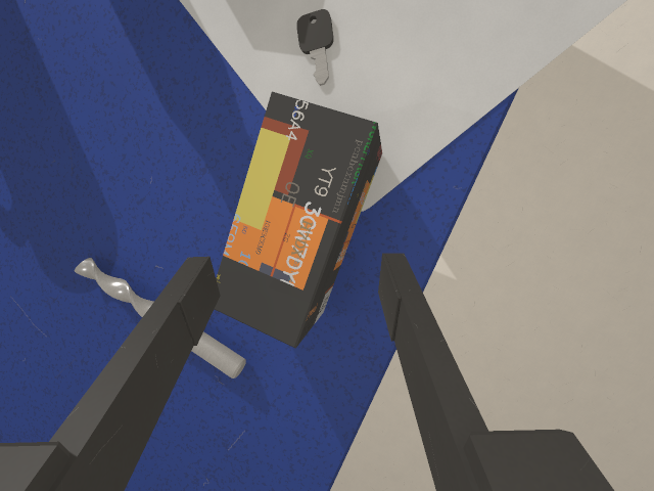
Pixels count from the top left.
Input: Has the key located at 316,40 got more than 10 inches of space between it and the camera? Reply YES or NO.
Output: NO.
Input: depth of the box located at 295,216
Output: 11 centimetres.
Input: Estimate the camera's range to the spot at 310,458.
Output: 18 centimetres.
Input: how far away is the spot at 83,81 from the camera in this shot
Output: 19 centimetres.
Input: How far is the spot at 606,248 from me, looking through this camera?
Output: 87 centimetres.
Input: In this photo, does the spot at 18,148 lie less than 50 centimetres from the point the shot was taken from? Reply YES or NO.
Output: YES.
